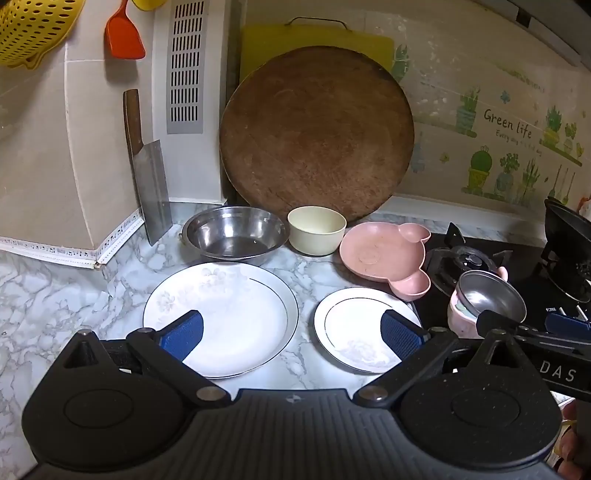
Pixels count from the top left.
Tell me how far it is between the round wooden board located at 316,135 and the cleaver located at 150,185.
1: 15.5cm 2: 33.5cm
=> 2
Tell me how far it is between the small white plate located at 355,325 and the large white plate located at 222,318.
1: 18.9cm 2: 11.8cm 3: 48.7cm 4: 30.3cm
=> 1
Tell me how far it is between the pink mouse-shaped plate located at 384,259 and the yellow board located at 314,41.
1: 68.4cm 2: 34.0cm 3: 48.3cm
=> 3
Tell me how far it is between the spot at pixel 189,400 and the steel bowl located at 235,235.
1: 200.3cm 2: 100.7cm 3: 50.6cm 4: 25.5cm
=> 3
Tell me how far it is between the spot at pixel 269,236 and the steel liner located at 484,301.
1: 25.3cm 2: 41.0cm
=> 2
